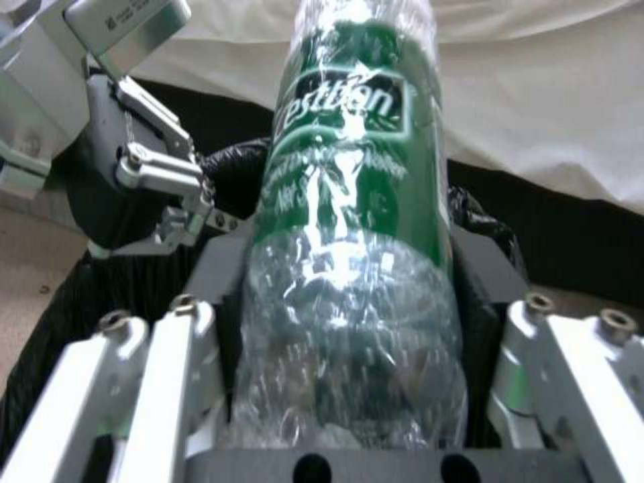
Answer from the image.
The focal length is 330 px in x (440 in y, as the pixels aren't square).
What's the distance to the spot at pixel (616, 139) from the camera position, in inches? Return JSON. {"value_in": 16.1}
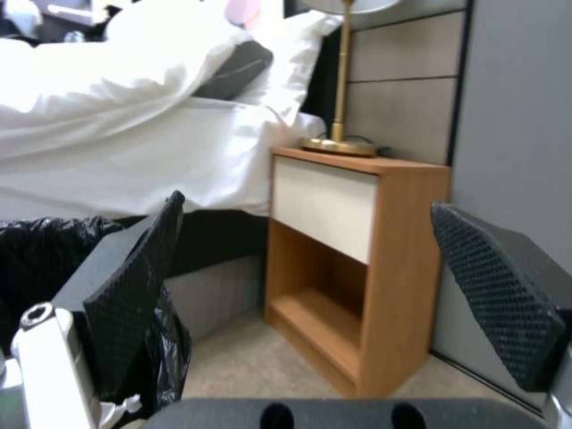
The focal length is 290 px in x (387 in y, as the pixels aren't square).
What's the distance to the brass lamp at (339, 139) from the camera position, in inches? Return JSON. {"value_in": 31.4}
